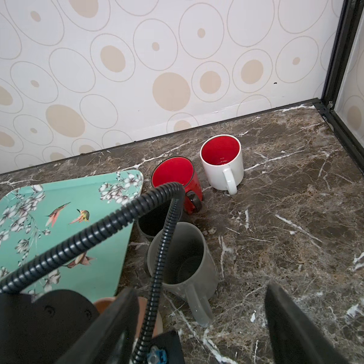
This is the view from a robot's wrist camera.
- How far should the hand move laterally to line up with the grey mug near (182, 261)? Round it.
- 3 centimeters left
